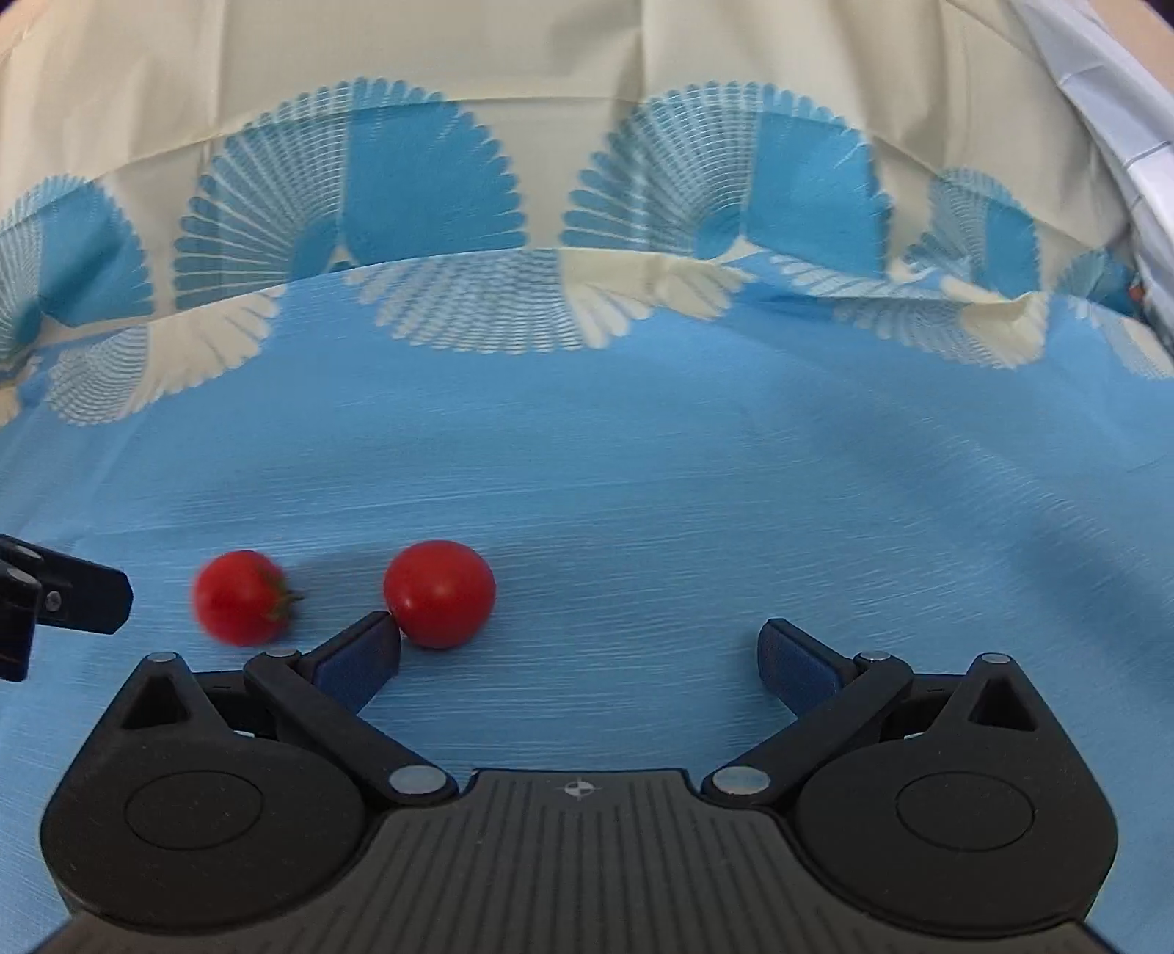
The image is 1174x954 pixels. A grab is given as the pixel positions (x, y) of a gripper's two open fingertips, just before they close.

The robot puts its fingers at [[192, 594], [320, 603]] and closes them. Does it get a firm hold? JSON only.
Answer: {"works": true}

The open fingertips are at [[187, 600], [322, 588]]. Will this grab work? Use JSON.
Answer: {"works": true}

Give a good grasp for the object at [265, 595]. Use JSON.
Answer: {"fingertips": [[187, 600], [318, 616]]}

